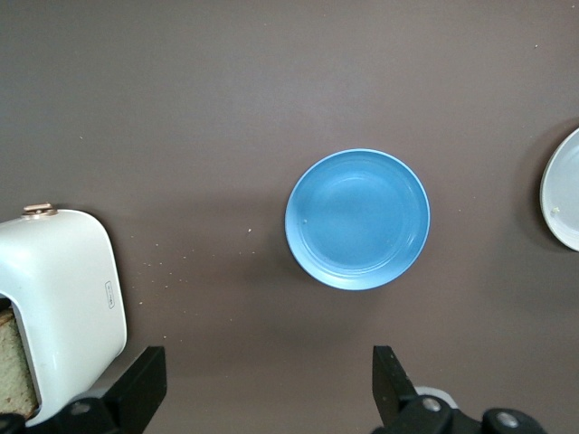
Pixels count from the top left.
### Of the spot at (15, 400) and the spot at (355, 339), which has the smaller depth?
the spot at (15, 400)

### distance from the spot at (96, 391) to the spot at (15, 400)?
around 17.7 centimeters

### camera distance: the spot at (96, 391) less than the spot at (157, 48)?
no

